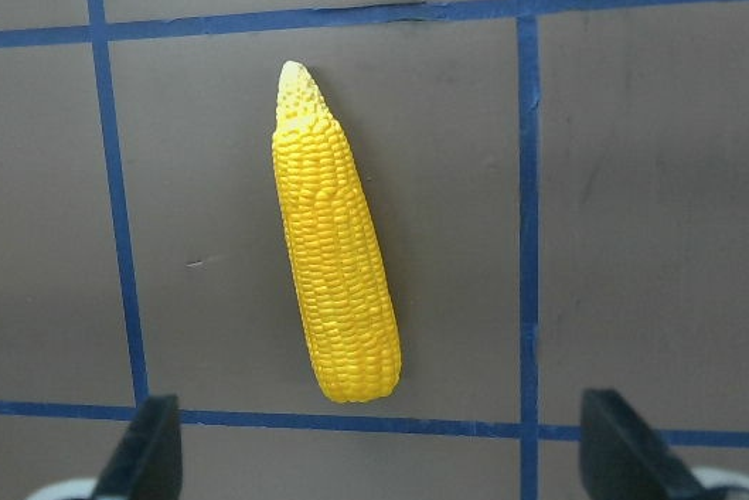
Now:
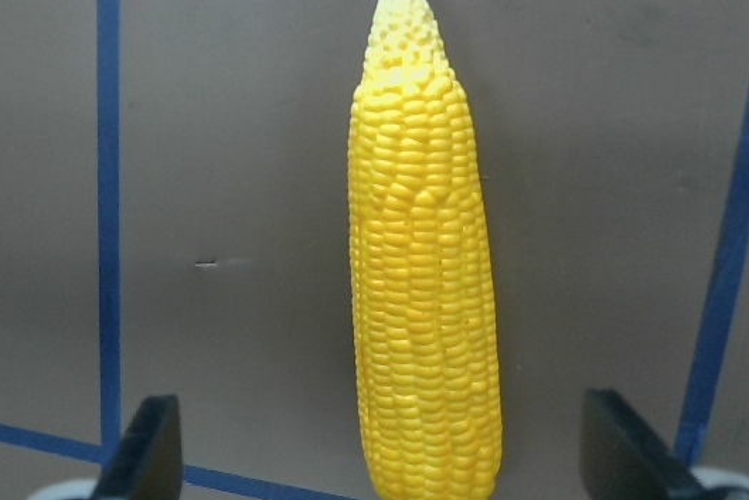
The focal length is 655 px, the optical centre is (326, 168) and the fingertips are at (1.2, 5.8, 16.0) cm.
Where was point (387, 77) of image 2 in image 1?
[289, 124]
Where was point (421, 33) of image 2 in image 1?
[307, 94]
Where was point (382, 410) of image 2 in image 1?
[318, 335]
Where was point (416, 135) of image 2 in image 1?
[311, 157]
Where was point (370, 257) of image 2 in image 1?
[295, 237]
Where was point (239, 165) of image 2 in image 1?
[208, 191]
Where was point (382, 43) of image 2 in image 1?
[284, 103]
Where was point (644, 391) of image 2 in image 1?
[494, 304]
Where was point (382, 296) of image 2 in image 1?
[306, 261]
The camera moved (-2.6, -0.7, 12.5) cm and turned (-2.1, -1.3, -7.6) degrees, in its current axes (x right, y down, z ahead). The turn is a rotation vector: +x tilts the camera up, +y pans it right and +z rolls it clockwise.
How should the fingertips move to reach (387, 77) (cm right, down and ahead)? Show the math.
In image 1: (289, 124)
Lens distortion: small
Corrected for the turn = (289, 124) rotated by (2.1, 1.3, 7.6) degrees = (312, 96)
Shift in x = 312 − 387 = -75 px
Pixels from centre = 312 − 326 = -14 px
Depth = (focal length × move right − pixels from centre × move ahead) / shift = (655 × (-2.6) − (-14) × 12.5) / (-75) = (-1703 − (-175)) / (-75) = -1528 / (-75) = 20.4 cm
Right of the camera = (x − centre x) × depth / focal length = (387 − 326) × 20.4 / 655 = 1.9 cm
Down from the camera = (y − centre y) × depth / focal length = (77 − 168) × 20.4 / 655 = -2.8 cm
From the fingertips = (right, down, depth) − fingertips = (1.9, -2.8, 20.4) − (1.2, 5.8, 16.0) = (0.7, -8.6, 4.4) cm
Would the fingertips close on that exact spot? no
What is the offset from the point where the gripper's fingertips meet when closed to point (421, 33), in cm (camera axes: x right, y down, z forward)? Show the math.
In image 1: (307, 94)
Lens distortion: small
Corrected for the turn = (307, 94) rotated by (2.1, 1.3, 7.6) degrees = (333, 69)
Shift in x = 333 − 421 = -88 px
Pixels from centre = 333 − 326 = 7 px
Depth = (focal length × move right − pixels from centre × move ahead) / shift = (655 × (-2.6) − 7 × 12.5) / (-88) = (-1703 − 87.5) / (-88) = -1790.5 / (-88) = 20.3 cm
Right of the camera = (x − centre x) × depth / focal length = (421 − 326) × 20.3 / 655 = 2.9 cm
Down from the camera = (y − centre y) × depth / focal length = (33 − 168) × 20.3 / 655 = -4.2 cm
From the fingertips = (right, down, depth) − fingertips = (2.9, -4.2, 20.3) − (1.2, 5.8, 16.0) = (1.7, -10.0, 4.3) cm
Would the fingertips close on that exact spot? no
